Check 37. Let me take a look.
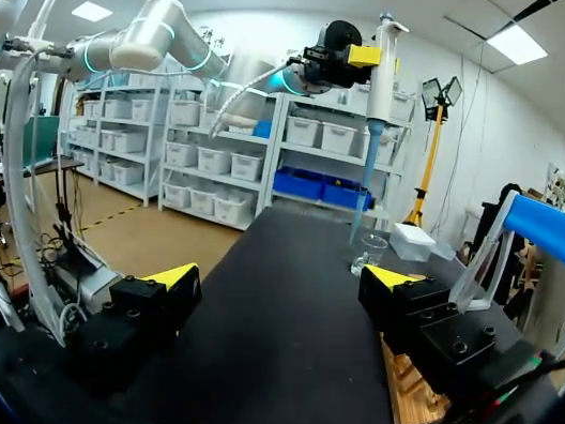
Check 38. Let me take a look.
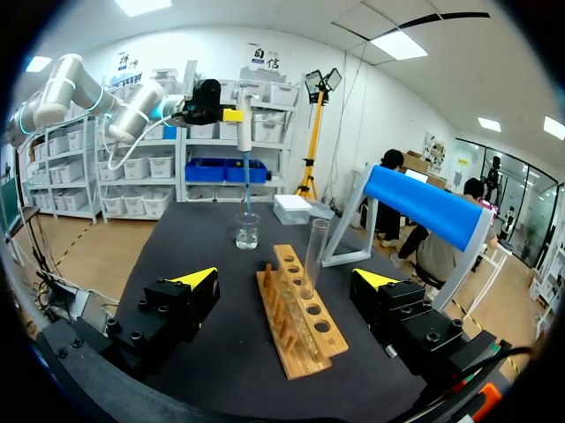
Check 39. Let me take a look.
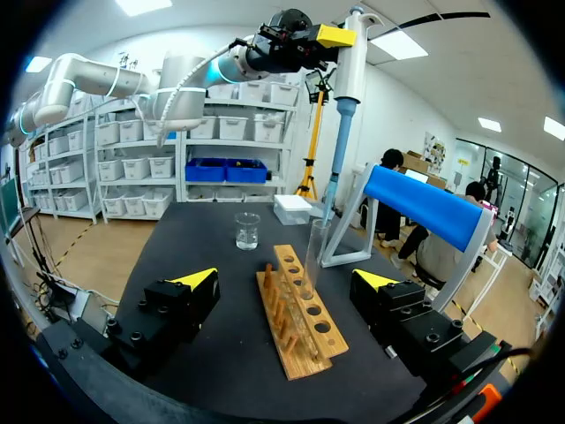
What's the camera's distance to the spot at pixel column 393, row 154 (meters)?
1.52 m.
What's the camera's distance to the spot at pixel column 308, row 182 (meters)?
About 2.01 m.
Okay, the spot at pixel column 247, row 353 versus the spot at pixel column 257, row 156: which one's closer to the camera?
The closer one is the spot at pixel column 247, row 353.
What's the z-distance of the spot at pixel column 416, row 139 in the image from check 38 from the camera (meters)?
The depth is 3.06 m.
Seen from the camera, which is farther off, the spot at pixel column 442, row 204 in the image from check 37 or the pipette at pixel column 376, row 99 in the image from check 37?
The spot at pixel column 442, row 204 in the image from check 37 is farther.
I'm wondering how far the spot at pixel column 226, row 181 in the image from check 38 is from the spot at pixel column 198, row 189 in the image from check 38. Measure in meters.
~0.49 m
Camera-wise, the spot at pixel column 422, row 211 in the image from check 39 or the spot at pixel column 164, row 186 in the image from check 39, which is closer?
Going with the spot at pixel column 422, row 211 in the image from check 39.
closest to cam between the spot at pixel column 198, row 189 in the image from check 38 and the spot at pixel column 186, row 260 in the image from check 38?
That would be the spot at pixel column 186, row 260 in the image from check 38.
